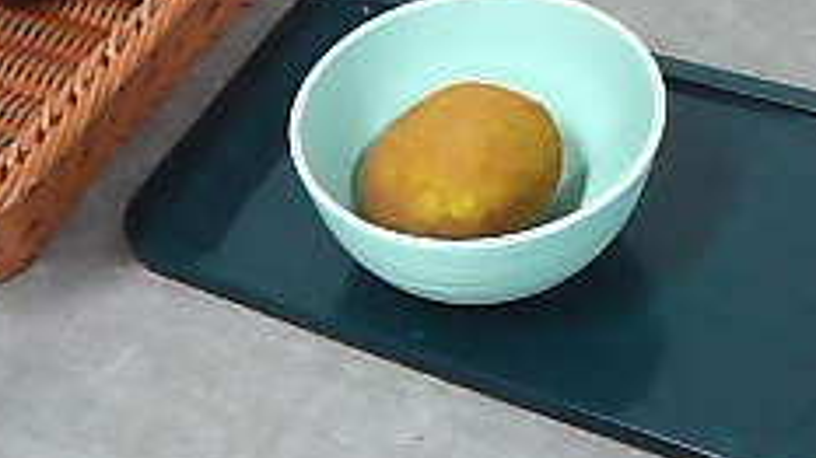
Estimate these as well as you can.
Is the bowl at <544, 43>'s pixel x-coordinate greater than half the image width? yes
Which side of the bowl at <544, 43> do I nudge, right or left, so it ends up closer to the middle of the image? right
